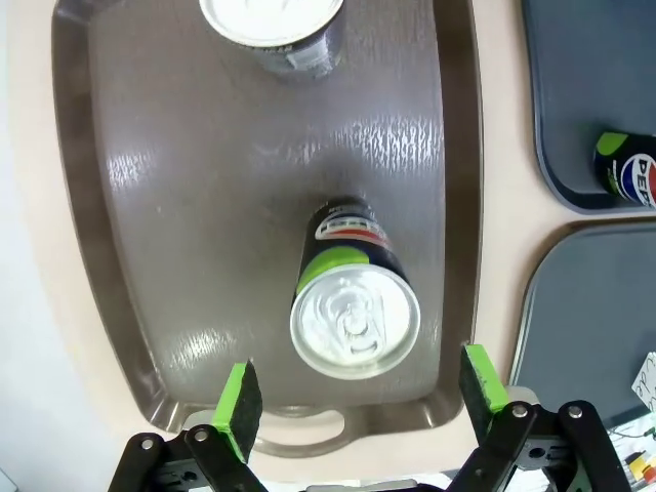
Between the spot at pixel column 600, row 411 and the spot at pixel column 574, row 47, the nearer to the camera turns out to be the spot at pixel column 574, row 47.
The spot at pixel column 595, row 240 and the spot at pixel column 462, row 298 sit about 130 millimeters from each other.
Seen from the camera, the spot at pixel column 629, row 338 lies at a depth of 288 millimeters.
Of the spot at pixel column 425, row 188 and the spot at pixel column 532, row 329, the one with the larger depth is the spot at pixel column 532, row 329.
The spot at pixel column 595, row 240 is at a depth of 253 millimeters.
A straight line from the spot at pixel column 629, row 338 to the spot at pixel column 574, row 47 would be 288 millimeters long.
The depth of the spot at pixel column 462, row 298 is 261 millimeters.
